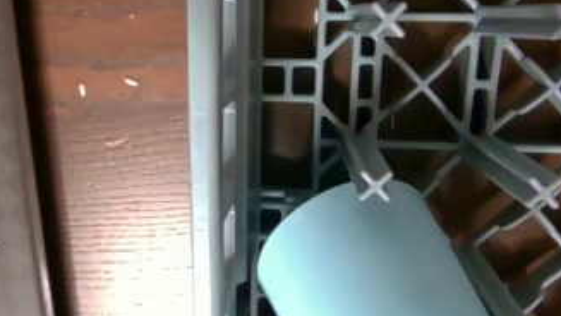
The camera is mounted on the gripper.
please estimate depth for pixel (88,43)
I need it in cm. 26.9 cm.
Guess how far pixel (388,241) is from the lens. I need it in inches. 7.7 in.
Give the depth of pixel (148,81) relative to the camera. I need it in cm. 27.2 cm.
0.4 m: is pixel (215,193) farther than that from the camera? No.
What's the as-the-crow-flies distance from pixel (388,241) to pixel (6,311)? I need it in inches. 9.0 in.
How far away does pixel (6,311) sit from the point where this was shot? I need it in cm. 30.1 cm.
